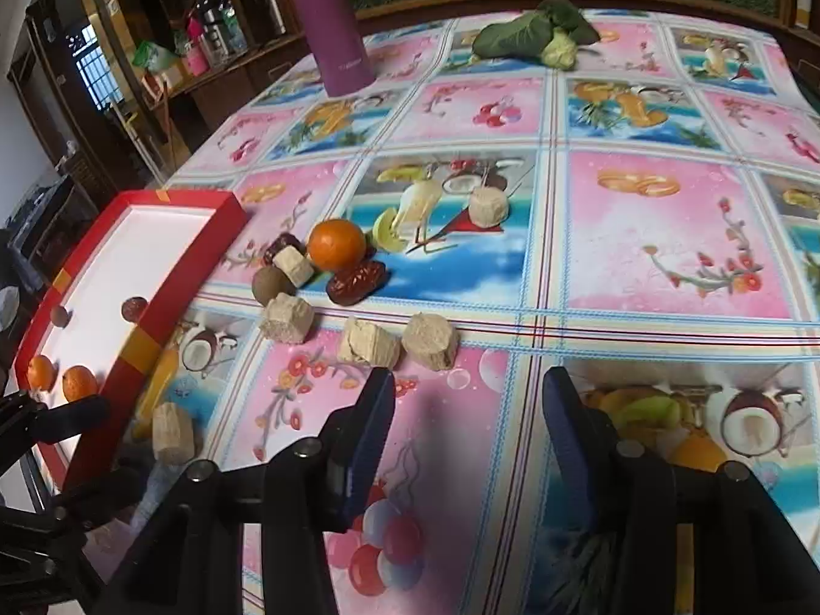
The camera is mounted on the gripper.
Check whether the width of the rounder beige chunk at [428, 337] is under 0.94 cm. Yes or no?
no
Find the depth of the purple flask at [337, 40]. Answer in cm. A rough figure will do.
The depth is 34 cm.
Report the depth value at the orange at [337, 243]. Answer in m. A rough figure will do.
Close to 0.18 m.
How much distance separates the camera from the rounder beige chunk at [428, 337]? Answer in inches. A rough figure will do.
The rounder beige chunk at [428, 337] sits about 6 in away.
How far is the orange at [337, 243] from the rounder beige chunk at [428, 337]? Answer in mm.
Just about 74 mm.
